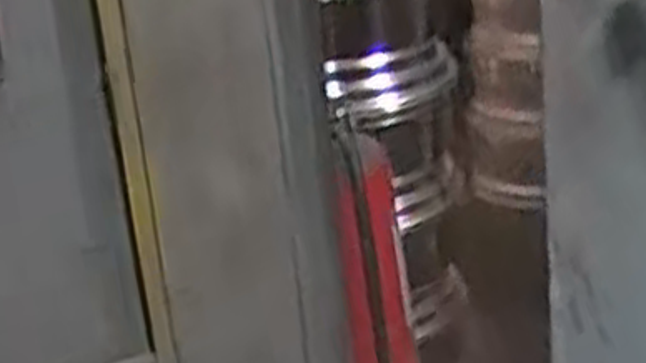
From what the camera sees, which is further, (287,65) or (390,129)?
(390,129)

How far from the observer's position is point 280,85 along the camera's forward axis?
1478mm

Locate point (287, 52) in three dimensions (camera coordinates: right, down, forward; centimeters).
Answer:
(-4.4, -15.9, 146.1)

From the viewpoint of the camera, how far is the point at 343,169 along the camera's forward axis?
1609 millimetres

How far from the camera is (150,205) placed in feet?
5.431

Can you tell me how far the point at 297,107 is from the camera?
5.026 feet

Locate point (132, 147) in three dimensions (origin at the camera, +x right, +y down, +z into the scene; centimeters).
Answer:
(-24.5, -4.4, 154.5)

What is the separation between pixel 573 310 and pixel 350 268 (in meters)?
0.671

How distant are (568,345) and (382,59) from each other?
921 mm

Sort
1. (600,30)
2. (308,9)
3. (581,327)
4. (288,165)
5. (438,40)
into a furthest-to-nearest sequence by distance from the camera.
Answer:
(438,40)
(288,165)
(308,9)
(581,327)
(600,30)

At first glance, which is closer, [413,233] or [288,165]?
[288,165]

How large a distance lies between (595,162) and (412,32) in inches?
42.42

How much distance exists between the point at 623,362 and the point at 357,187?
617 millimetres

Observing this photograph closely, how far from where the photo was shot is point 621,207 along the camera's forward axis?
1.003m

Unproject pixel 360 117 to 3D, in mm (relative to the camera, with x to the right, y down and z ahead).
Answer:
(60, -102, 1896)

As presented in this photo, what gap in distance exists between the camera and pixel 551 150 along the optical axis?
3.419 ft

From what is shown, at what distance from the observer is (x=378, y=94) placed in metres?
1.948

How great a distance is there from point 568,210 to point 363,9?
3.108 ft

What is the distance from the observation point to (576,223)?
3.435 feet

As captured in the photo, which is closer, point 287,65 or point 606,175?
point 606,175

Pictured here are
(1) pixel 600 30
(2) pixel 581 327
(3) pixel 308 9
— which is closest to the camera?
(1) pixel 600 30

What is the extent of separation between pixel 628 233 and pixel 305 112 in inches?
24.21

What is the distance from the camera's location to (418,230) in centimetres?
207.5
